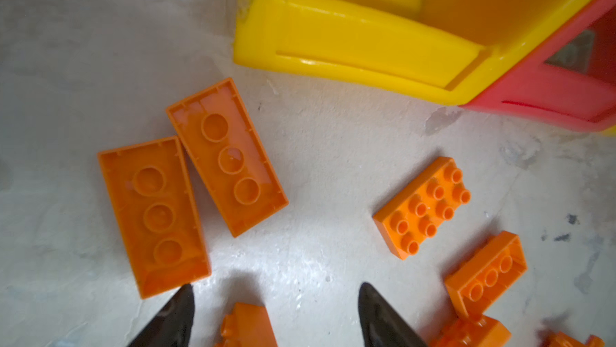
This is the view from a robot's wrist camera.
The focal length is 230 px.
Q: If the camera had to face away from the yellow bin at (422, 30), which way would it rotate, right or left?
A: Left
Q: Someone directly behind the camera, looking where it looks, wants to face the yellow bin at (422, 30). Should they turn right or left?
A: Right
